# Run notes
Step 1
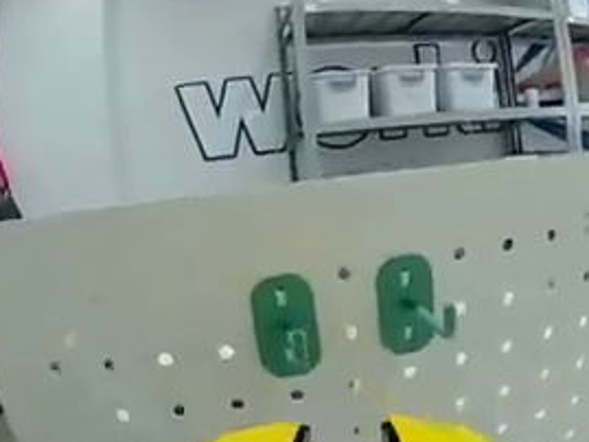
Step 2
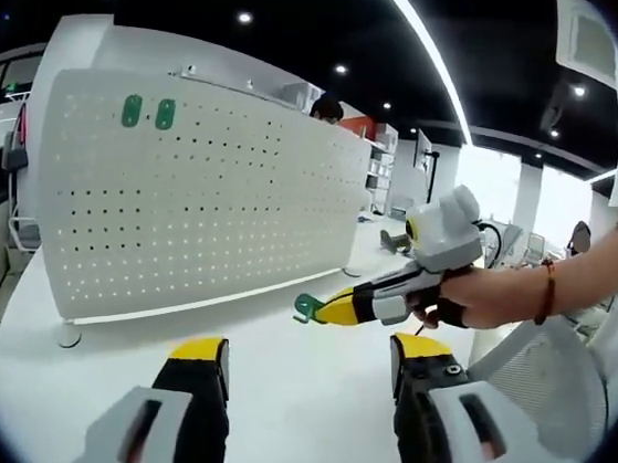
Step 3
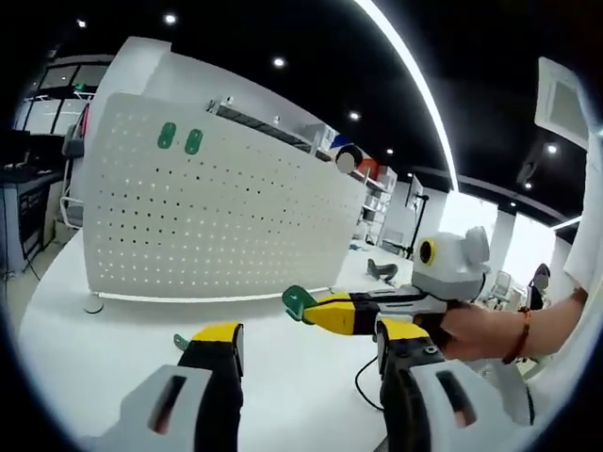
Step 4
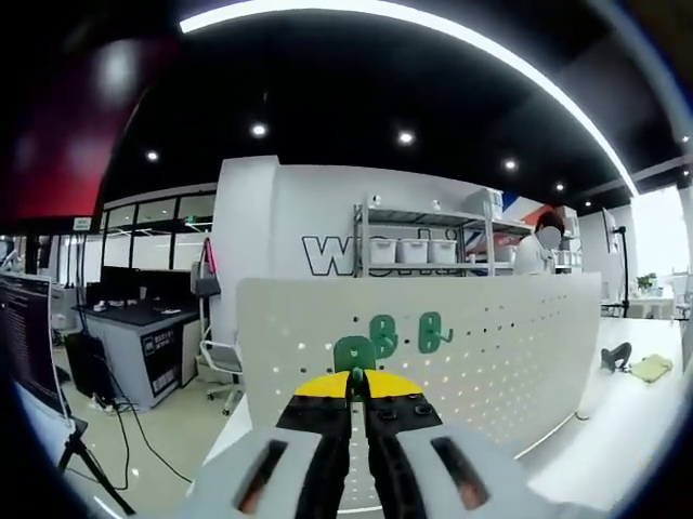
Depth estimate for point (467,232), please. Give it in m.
2.920 m
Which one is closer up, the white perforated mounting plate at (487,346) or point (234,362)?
the white perforated mounting plate at (487,346)
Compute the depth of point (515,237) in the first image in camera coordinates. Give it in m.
0.195 m
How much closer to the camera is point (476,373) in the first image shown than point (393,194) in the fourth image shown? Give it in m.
2.629 m
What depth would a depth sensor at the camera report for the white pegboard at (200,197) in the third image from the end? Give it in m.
0.329 m
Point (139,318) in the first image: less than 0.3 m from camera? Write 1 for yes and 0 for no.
1
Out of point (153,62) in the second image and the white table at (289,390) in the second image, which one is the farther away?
point (153,62) in the second image
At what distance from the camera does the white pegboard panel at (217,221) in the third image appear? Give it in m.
0.352 m
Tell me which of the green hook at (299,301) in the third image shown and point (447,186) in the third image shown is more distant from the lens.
point (447,186) in the third image shown
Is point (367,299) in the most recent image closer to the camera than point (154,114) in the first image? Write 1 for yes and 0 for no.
1
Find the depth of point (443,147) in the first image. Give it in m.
2.714 m
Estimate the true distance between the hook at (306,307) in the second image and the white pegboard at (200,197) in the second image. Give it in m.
0.228 m
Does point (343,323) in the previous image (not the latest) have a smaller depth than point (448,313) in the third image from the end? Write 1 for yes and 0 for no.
1
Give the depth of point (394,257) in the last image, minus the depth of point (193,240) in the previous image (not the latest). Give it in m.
1.874 m
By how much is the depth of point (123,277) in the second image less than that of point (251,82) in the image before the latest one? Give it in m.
2.036 m
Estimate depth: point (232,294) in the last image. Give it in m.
2.188 m
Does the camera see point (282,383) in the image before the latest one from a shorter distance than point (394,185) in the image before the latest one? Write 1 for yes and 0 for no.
1
